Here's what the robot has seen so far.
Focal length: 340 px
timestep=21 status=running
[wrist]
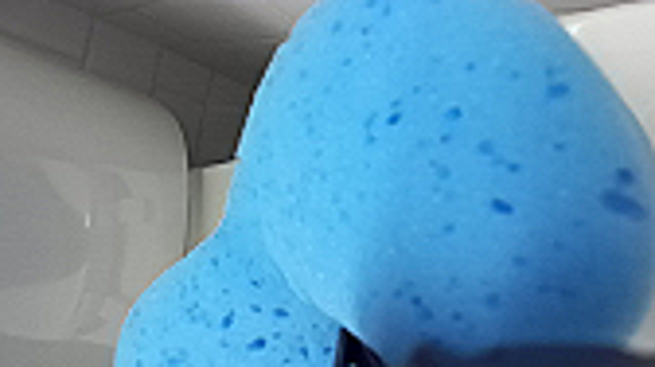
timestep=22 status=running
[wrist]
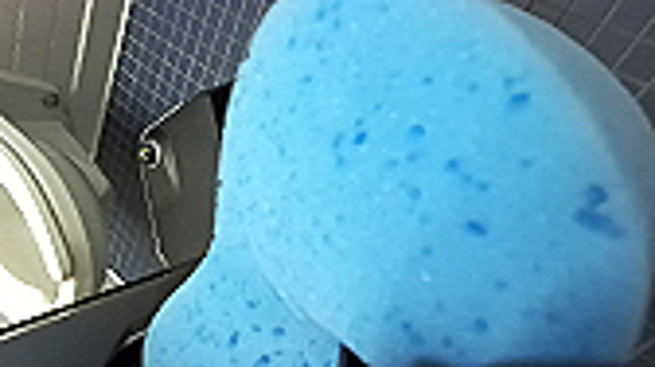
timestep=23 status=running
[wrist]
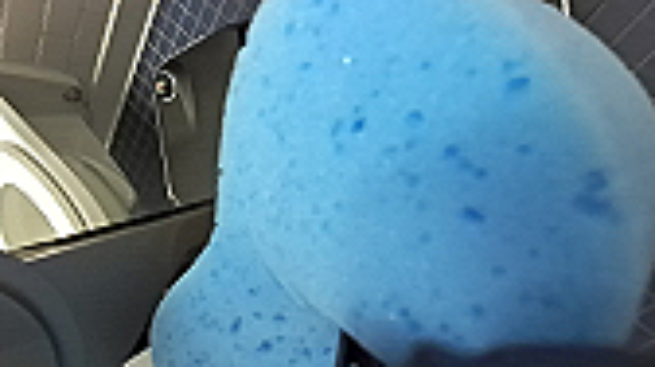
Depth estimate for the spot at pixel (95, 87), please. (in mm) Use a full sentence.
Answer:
The z-distance from the camera to the spot at pixel (95, 87) is 996 mm.
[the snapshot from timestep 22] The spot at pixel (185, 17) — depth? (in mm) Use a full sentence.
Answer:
The camera sees the spot at pixel (185, 17) at a depth of 934 mm.
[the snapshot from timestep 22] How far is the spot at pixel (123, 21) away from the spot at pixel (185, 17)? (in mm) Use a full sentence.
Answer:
The Euclidean distance from the spot at pixel (123, 21) to the spot at pixel (185, 17) measures 257 mm.
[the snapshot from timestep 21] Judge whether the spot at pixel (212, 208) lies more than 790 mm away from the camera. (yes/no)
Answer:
no
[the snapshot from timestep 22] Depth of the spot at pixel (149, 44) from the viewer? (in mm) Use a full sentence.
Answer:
From where the picture was taken, the spot at pixel (149, 44) is about 1017 mm away.
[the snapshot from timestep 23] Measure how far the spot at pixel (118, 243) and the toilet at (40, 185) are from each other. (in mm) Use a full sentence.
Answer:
Measured point to point, the spot at pixel (118, 243) and the toilet at (40, 185) are 630 mm apart.
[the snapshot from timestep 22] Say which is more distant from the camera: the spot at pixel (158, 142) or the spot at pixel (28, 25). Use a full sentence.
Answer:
When the spot at pixel (158, 142) and the spot at pixel (28, 25) are compared by camera distance, the farther is the spot at pixel (28, 25).
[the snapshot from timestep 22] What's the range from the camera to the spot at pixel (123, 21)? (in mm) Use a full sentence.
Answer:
The range from the camera to the spot at pixel (123, 21) is 1036 mm.
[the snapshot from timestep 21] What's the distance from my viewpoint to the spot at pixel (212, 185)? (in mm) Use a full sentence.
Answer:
The depth at the spot at pixel (212, 185) is 331 mm.
